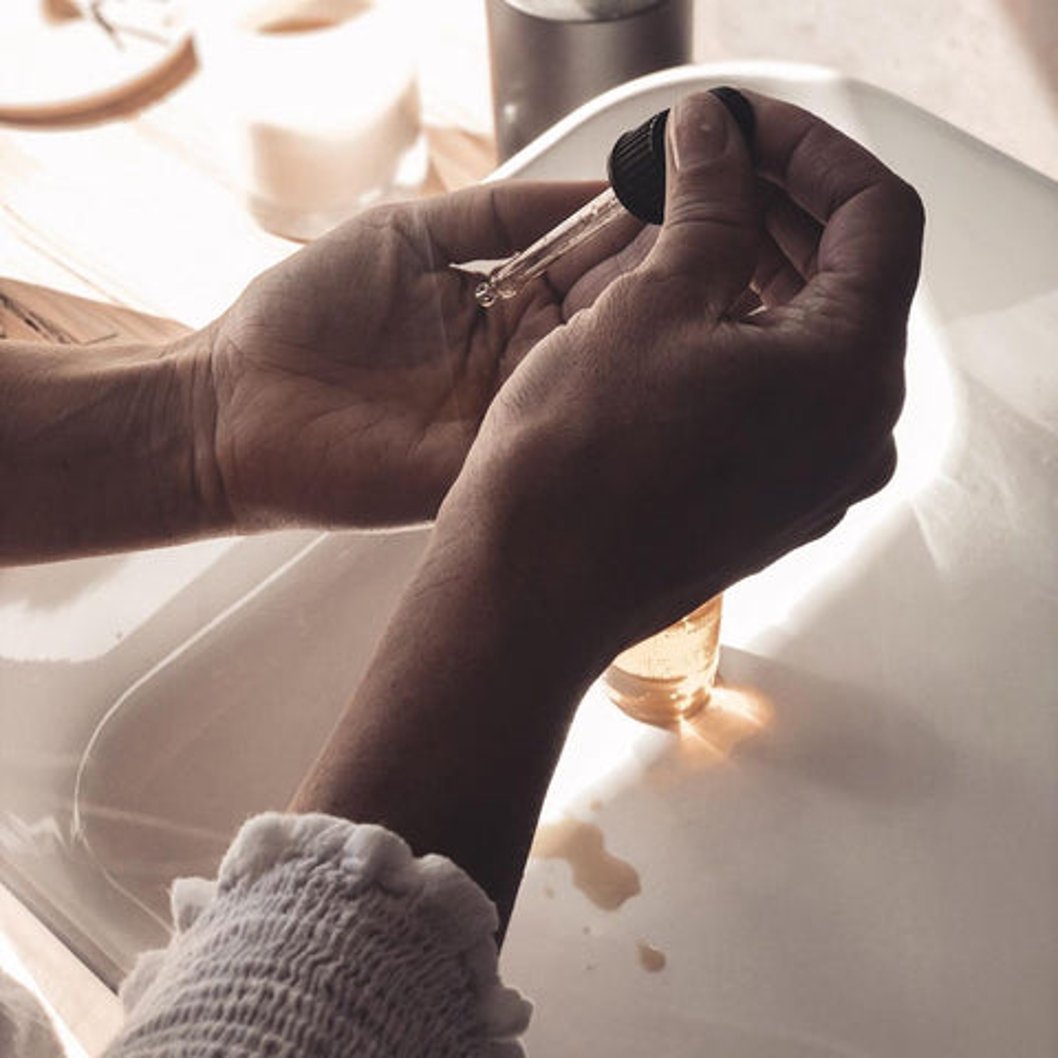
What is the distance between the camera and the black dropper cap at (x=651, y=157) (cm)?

It's 53.1 cm away.

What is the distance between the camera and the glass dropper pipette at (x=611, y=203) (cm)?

It's 56.0 cm away.

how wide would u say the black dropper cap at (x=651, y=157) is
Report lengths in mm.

Looks like 20 mm.

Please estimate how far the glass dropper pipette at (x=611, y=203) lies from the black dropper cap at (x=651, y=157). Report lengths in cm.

3.0 cm

